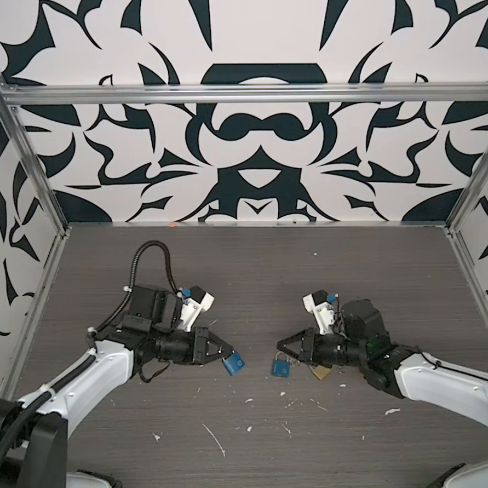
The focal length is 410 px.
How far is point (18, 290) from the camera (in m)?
1.053
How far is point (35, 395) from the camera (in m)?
0.481
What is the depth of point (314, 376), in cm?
93.8
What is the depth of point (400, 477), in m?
0.817
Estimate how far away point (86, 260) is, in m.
1.213
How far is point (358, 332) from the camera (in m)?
0.712
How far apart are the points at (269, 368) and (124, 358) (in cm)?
43.0
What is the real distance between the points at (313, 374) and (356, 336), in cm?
25.5
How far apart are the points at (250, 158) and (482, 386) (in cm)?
79.1
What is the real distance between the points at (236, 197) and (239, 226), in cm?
11.1
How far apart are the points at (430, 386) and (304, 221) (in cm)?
76.3
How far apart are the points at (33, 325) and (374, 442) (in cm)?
86.8
